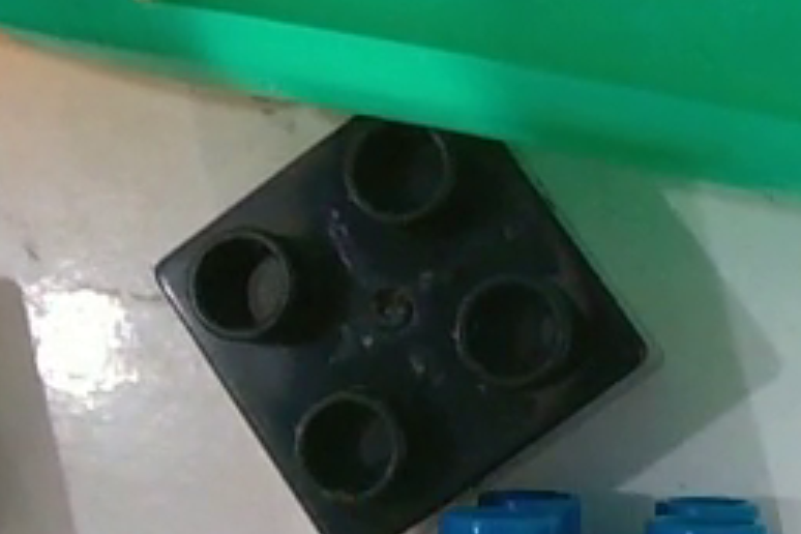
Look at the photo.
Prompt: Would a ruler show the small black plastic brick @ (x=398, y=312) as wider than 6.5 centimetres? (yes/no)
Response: no

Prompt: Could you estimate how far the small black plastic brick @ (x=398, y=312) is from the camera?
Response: 10.1 centimetres

